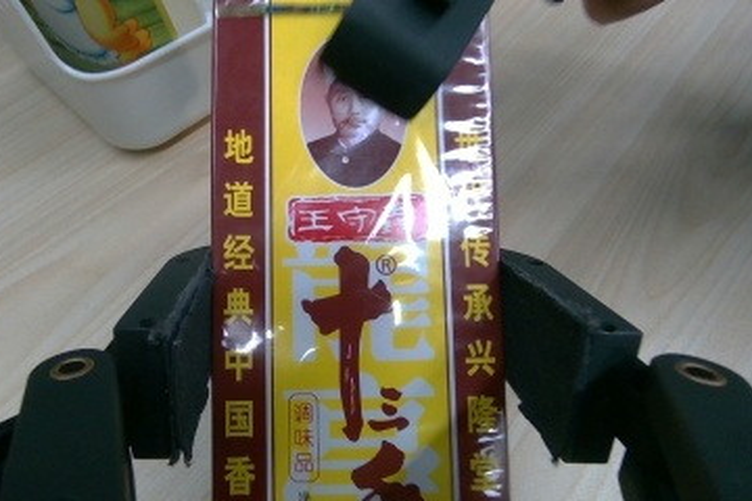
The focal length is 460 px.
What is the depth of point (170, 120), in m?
0.202
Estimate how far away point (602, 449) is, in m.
0.070
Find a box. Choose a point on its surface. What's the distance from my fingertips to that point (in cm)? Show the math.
Where the fingertips would meet: at (351, 280), depth ≈ 11.4 cm
Box: at (358, 366), depth ≈ 8.2 cm
Forward = object depth - fingertip depth = 8.2 - 11.4 = -3.2 cm
Right of the fingertips ≈ -0.1 cm
Down from the fingertips ≈ 1.4 cm
Straight-line distance = √(forward² + right² + down²) = √((-3.2)² + (-0.1)² + 1.4²) = 3.5 cm
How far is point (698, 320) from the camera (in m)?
0.168
